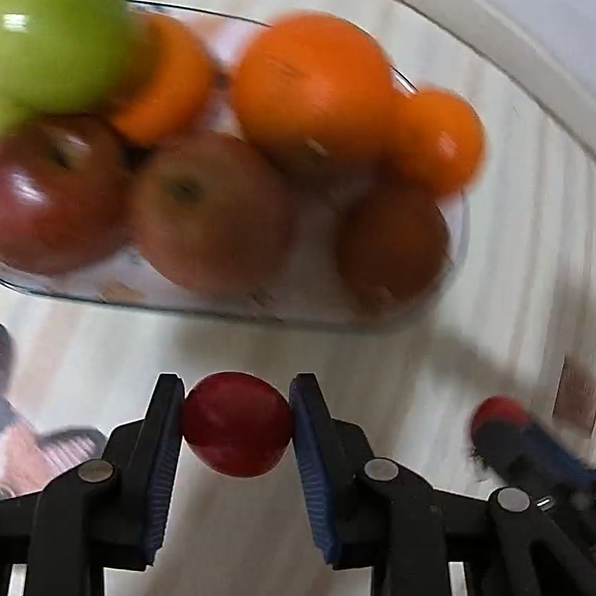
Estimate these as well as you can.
**Question:** Does the stemless cherry tomato located at (236, 420) measure wider than 0.52 inches? Answer yes or no.
**Answer:** yes

**Question:** Compared to the stemless cherry tomato located at (236, 420), which way vertically is the fruit tray located at (308, 296) in the image, down or up?
**Answer:** up

**Question:** Relative to where the fruit tray located at (308, 296) is, is the stemless cherry tomato located at (236, 420) farther from the lens or closer to it?
**Answer:** closer

